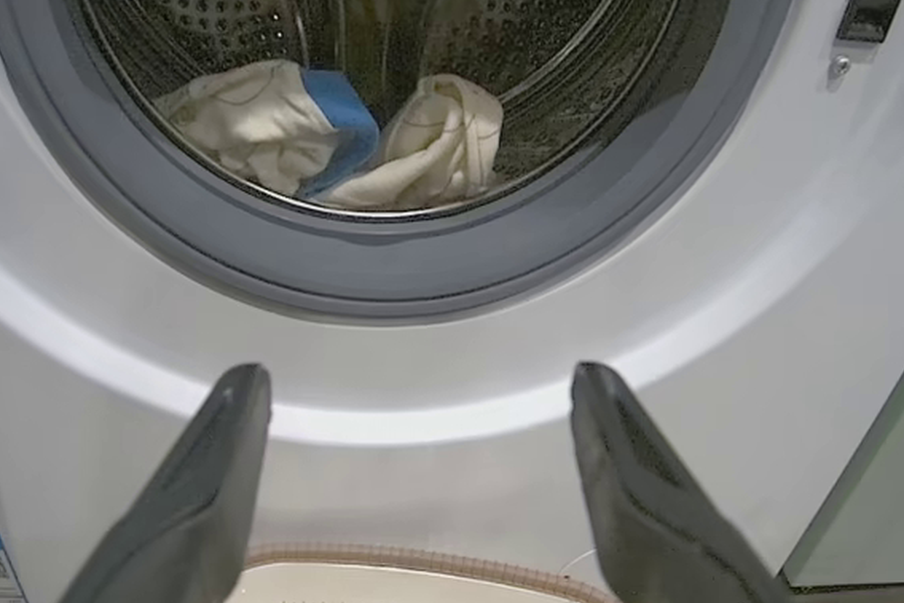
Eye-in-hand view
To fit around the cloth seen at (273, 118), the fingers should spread 8.3 centimetres.
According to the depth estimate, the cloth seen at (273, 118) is 41.6 centimetres from the camera.
